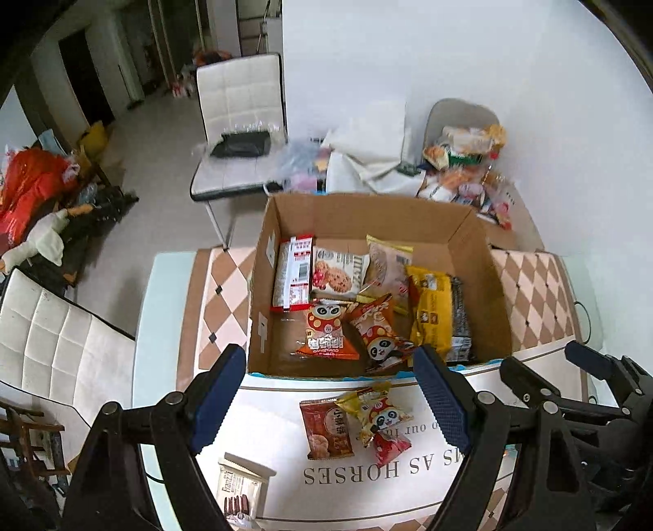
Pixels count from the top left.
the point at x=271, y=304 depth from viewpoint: 0.362 meters
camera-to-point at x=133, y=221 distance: 1.323 meters
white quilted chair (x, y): x=239, y=122
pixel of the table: x=172, y=311
